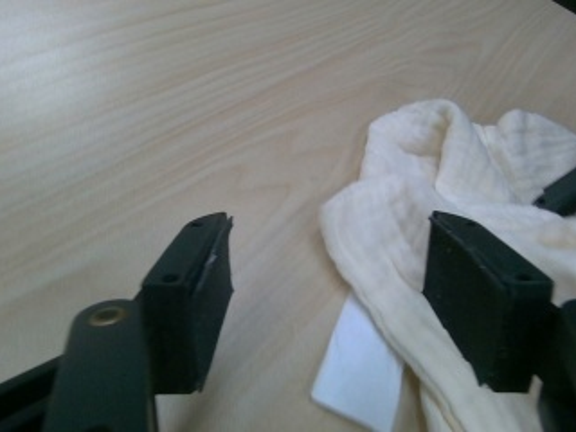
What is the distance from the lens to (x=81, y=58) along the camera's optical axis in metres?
0.20

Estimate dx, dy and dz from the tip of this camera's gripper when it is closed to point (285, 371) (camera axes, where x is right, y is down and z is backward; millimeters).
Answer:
(-12, 48, -25)

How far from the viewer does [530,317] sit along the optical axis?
0.224 ft

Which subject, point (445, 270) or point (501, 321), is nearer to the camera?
point (501, 321)

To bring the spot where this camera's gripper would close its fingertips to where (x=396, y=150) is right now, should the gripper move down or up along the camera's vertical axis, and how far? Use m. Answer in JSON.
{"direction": "up", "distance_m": 0.042}

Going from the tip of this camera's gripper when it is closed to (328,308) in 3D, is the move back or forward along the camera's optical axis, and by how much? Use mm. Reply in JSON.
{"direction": "forward", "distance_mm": 42}

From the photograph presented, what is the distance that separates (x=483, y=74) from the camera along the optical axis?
29.2cm

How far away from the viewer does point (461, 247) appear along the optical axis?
0.273ft

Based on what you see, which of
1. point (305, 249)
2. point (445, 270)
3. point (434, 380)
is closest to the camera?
point (445, 270)

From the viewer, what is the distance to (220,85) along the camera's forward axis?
212mm

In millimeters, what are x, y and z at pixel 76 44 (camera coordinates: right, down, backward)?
(-110, -89, -203)

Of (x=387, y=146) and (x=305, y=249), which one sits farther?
(x=387, y=146)

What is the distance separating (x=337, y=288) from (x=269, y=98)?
114 millimetres

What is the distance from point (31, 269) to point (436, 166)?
7.40 inches

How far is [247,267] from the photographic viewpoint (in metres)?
0.16

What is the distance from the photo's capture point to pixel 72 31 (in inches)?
8.17

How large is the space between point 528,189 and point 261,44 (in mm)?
176

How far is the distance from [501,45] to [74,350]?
382 mm

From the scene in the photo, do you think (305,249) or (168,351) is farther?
(305,249)

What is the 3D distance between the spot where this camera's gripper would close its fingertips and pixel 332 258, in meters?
0.05

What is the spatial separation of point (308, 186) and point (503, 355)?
0.13 m

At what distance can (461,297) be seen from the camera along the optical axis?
0.08m

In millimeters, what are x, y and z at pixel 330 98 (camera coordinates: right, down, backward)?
(25, -69, -230)

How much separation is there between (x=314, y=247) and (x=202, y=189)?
0.180ft

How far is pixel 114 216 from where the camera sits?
0.15m

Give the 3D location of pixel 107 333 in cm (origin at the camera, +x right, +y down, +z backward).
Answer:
(-2.9, 1.9, -6.3)

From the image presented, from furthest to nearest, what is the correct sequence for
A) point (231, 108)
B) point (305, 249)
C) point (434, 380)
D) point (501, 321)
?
1. point (231, 108)
2. point (305, 249)
3. point (434, 380)
4. point (501, 321)
